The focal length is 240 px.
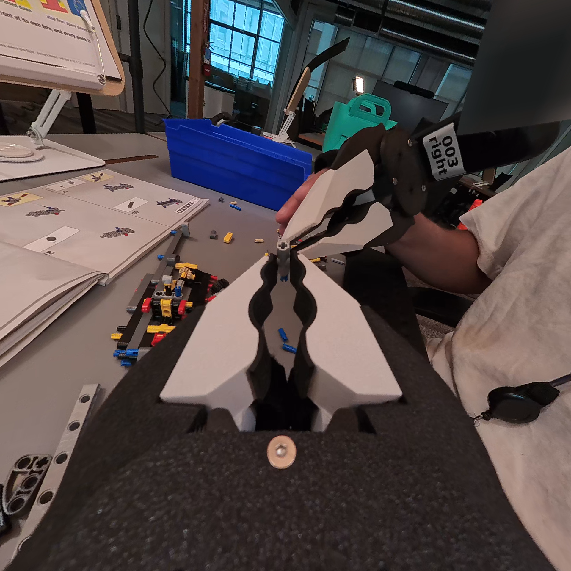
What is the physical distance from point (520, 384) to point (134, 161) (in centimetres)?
71.6

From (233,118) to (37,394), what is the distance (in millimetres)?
909

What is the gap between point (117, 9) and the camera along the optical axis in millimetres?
3437

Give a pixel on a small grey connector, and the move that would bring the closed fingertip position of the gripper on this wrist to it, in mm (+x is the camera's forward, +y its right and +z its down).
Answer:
(283,254), offset (-20, -1, -3)

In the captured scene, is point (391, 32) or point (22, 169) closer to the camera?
point (22, 169)

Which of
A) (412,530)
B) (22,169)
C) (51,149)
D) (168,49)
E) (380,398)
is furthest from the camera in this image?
(168,49)

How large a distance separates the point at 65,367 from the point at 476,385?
35.7 cm

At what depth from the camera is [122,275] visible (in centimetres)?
25.2

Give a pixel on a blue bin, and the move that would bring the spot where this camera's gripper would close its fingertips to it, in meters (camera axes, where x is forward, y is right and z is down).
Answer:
(238, 164), offset (0.315, -0.093, -0.223)

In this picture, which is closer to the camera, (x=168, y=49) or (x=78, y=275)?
(x=78, y=275)

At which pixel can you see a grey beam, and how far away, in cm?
(71, 432), 13.6 cm

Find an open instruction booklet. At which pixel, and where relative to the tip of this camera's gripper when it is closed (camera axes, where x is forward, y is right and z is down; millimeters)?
[92, 222], offset (148, -242, -65)

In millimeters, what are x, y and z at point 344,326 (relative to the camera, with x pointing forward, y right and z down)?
(87, 21, 15)

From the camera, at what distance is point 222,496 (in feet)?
0.143

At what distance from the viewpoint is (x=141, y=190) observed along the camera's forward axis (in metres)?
0.409

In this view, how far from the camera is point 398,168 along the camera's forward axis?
0.197 metres

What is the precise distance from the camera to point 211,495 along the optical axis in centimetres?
4.4

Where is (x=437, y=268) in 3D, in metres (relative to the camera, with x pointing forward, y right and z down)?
(0.354, 0.224, -0.026)

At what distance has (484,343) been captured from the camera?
0.864 ft

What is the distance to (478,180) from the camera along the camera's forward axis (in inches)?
136.25

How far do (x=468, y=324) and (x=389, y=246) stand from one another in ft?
0.461
